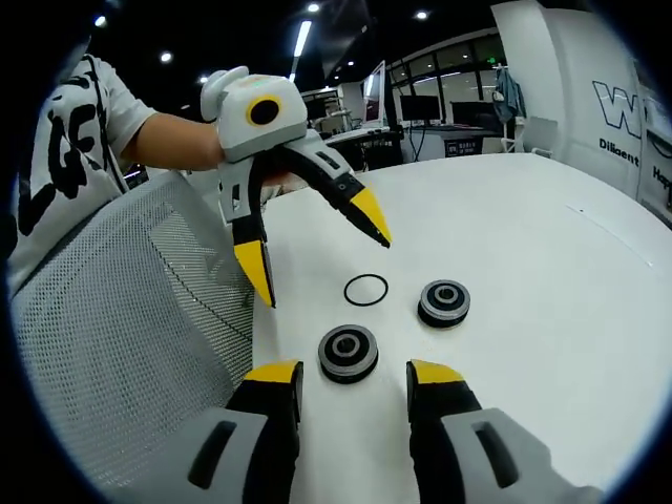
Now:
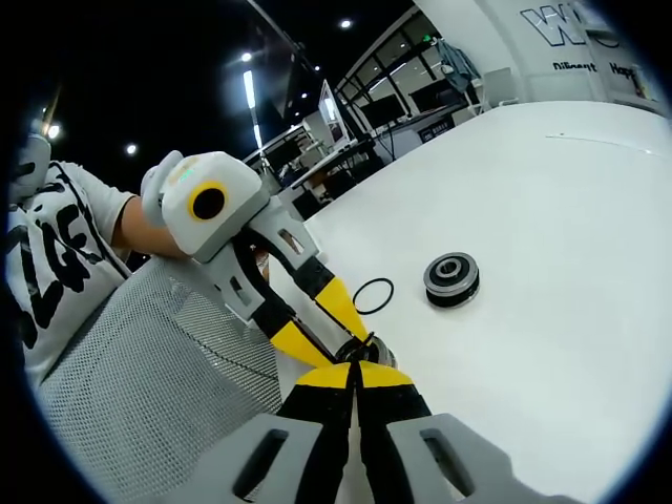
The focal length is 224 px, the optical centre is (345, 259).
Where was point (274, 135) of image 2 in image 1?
[306, 89]
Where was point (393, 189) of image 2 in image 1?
[408, 190]
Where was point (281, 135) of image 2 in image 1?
[313, 92]
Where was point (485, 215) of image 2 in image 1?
[488, 256]
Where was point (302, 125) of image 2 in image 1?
[337, 90]
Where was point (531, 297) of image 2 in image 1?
[504, 346]
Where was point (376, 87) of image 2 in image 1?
[422, 82]
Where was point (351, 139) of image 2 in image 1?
[384, 124]
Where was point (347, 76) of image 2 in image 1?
[399, 61]
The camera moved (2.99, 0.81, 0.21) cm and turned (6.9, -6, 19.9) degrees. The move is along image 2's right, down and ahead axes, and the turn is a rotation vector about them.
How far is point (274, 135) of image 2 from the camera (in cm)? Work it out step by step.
Match in image 1: (306, 89)
Lens distortion: too large to triangulate
Depth ≈ 456.3 cm
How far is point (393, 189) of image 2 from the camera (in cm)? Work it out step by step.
Match in image 1: (408, 190)
Lens distortion: small
With the camera's turn undone = (408, 190) rotated by (-6.9, 6, -19.9) degrees = (408, 196)
Parallax in x = 408 − 393 = 15 px
Pixels from centre = 408 − 345 = 63 px
Depth = (focal length × move right − pixels from centre × move ahead) ÷ parallax = (224 × 2.99 − 63 × 0.21) ÷ 15 = (669.76 − 13.23) ÷ 15 = 656.53 ÷ 15 = 43.8 cm
